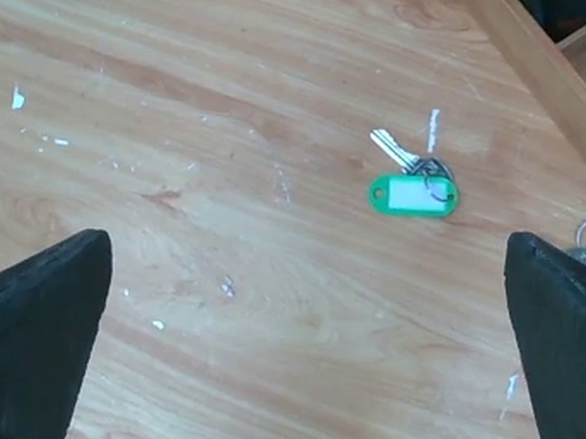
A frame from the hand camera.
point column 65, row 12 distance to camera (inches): 16.5
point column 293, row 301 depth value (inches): 14.5
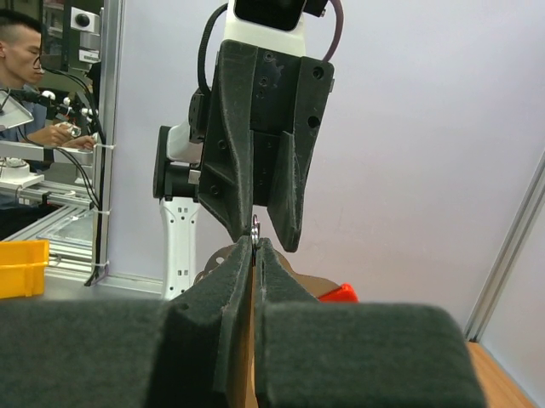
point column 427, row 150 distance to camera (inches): 30.8
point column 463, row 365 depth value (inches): 1.2
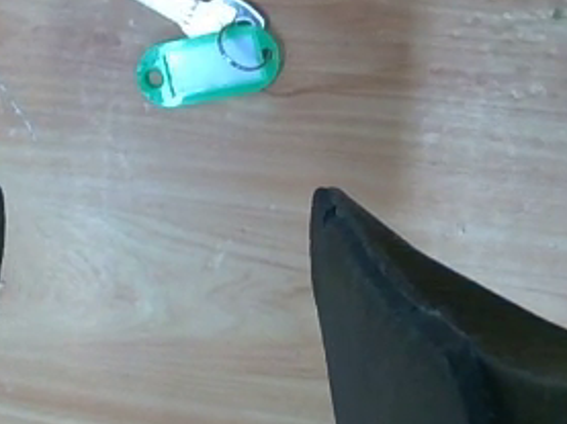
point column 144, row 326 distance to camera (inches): 11.3
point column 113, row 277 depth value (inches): 11.2
